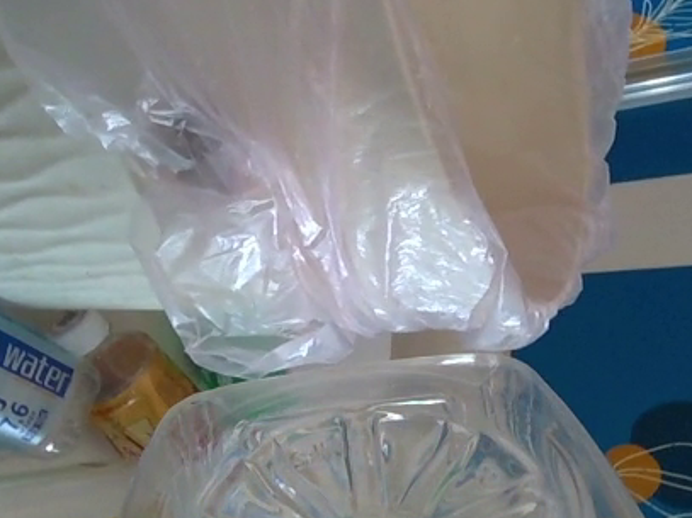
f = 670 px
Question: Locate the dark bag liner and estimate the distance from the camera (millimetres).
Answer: I can't see the dark bag liner here.

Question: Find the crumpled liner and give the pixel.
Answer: [347, 259]

